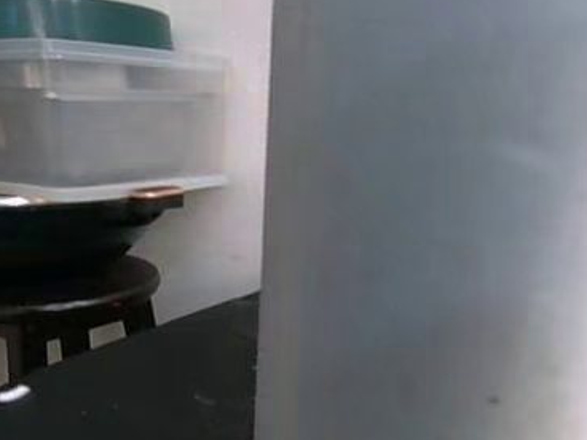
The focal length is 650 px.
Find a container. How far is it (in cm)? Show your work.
Position in the image: (27, 110)
Endpoints: (45, 184), (48, 40)
Size in pixels = sqrt((48 - 45)^2 + (184 - 40)^2) = 144 px
Real size ≈ 14.2 cm
Distance = focal length * real size / size in pixels = 650 * 14.2 / 144 = 64.1 cm
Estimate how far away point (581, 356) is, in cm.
5.3
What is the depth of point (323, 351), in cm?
5.9
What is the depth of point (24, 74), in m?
0.64
